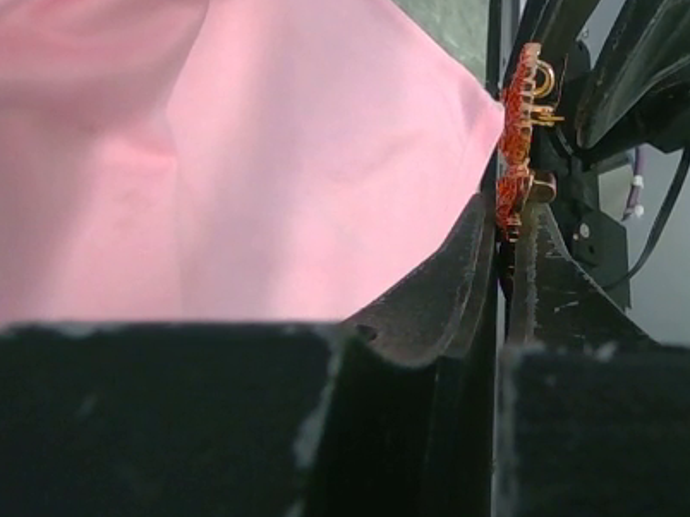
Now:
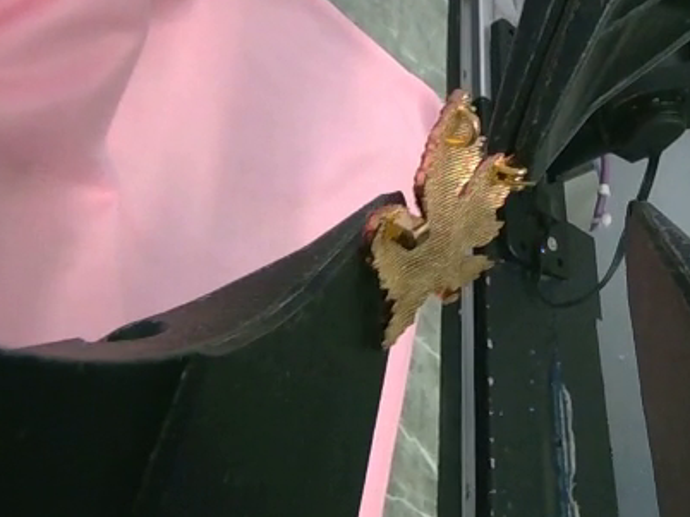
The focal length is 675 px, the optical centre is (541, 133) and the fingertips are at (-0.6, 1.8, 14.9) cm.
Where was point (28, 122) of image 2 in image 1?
[95, 88]
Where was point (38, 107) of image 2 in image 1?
[107, 73]
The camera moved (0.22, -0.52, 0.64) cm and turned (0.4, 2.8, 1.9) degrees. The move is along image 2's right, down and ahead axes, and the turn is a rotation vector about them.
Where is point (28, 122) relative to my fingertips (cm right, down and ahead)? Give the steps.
Same point in image 1: (95, 88)
Lens distortion: too large to triangulate
Depth ~ 21.3 cm
Right of the camera ~ -16.5 cm
Down from the camera ~ -0.3 cm
From the fingertips = (right, down, depth) - fingertips = (-16.5, -0.3, 21.3) - (-0.6, 1.8, 14.9) = (-15.9, -2.1, 6.4) cm
If I closed now, would that point be between the fingertips? no
